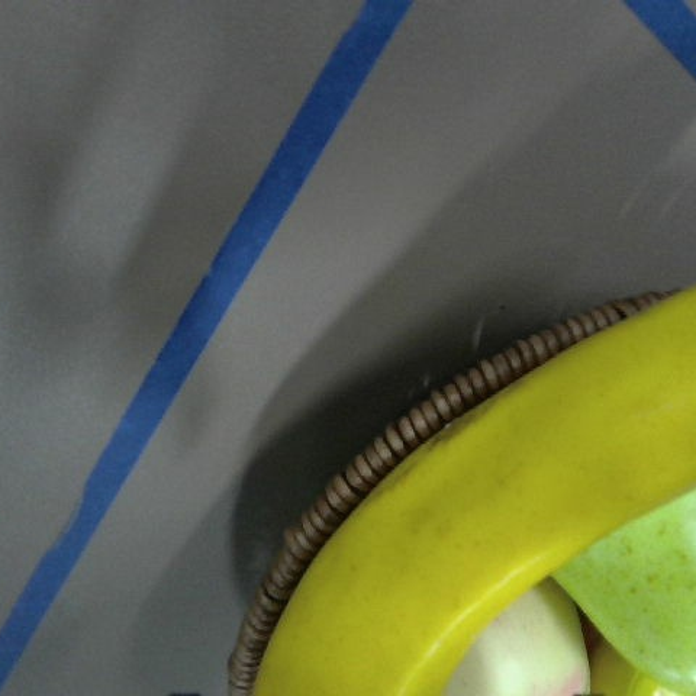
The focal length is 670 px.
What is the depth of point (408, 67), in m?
0.15
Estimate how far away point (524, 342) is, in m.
0.16
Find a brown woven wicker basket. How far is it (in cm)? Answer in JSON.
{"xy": [493, 373], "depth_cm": 15.5}
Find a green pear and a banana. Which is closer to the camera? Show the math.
Green pear: pixel (674, 586), depth ≈ 15.7 cm
Banana: pixel (670, 398), depth ≈ 12.5 cm
Compare the depths: 12.5 < 15.7
Closer to the camera: banana
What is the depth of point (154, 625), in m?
0.22
